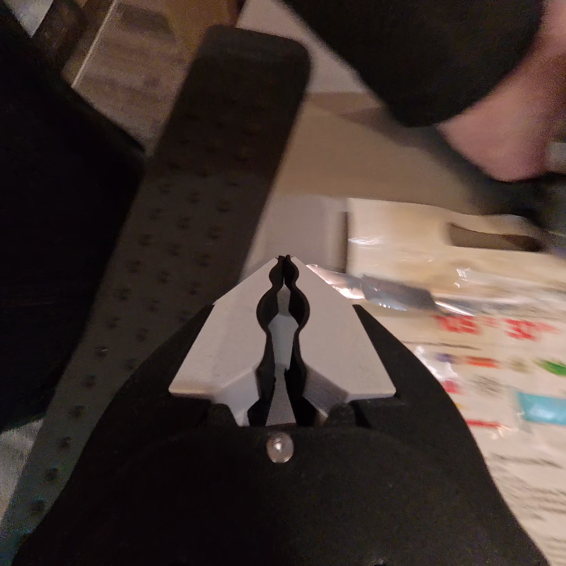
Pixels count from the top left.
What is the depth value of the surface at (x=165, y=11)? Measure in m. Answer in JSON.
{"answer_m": 0.454}
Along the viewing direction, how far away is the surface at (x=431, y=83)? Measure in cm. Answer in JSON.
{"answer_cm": 12.5}
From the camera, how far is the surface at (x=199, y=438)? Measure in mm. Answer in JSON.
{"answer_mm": 51}
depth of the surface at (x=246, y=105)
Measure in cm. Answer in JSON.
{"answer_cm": 18.9}
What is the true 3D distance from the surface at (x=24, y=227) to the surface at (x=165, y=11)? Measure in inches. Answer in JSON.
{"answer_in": 23.2}
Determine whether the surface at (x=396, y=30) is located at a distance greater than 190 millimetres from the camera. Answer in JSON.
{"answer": false}
